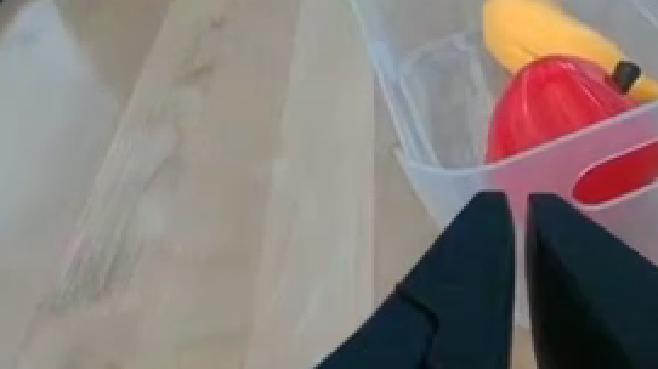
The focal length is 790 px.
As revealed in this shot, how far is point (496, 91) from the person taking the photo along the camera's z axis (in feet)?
1.10

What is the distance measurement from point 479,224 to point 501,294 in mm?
19

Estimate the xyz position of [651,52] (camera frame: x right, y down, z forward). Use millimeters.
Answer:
(137, -55, 315)

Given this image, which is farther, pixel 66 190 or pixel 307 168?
pixel 66 190

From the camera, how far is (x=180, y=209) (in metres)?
0.35

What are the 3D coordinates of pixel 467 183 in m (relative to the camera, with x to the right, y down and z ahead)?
(0.033, 0.000, 0.188)

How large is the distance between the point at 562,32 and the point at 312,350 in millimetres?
146

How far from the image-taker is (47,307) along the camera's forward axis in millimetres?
339

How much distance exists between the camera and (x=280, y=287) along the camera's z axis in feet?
0.98

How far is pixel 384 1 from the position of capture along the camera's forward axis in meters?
0.36

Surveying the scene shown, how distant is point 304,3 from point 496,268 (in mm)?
390

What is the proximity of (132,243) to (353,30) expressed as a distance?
0.15 m

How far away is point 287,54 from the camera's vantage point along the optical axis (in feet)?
1.37

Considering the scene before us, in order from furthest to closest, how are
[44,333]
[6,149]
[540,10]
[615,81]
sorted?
[6,149]
[44,333]
[540,10]
[615,81]

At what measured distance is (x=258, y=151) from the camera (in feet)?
1.20

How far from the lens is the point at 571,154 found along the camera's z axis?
184 mm

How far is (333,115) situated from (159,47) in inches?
6.08

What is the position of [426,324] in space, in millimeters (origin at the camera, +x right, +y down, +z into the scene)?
(9, 12, 70)

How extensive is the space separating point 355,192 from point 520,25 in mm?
94

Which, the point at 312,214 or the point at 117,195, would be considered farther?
the point at 117,195

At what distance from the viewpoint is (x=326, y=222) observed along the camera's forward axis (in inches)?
12.38

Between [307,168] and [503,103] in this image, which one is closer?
[503,103]

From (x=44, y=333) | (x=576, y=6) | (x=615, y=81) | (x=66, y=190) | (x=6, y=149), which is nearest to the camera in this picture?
(x=615, y=81)
